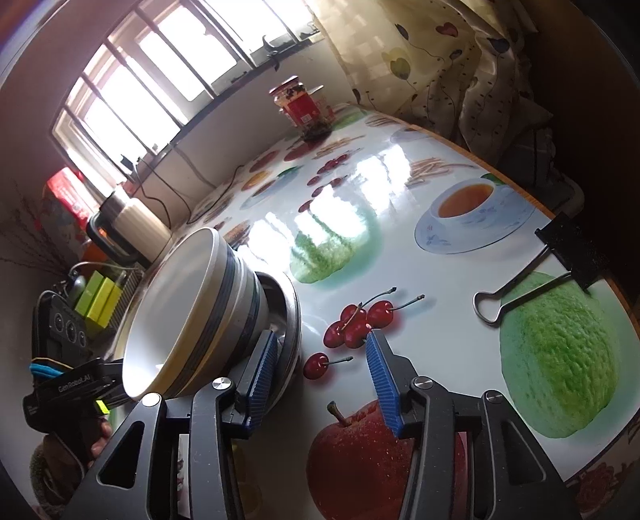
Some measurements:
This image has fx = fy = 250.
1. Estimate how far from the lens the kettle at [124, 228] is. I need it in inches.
It's about 18.5 in away.
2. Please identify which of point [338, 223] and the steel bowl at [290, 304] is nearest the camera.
The steel bowl at [290, 304], I think.
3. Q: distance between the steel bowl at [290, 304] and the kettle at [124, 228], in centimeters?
roughly 59.4 cm
